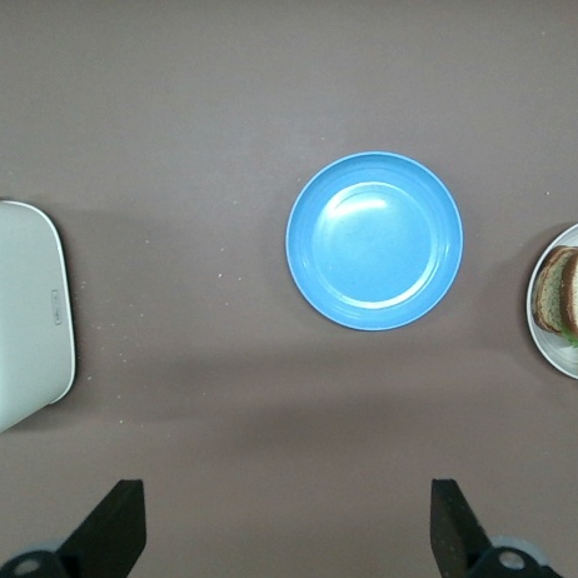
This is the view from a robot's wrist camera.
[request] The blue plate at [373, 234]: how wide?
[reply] About 19.7 centimeters, judging by the image.
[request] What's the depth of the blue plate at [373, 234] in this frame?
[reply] Approximately 55.4 centimeters.
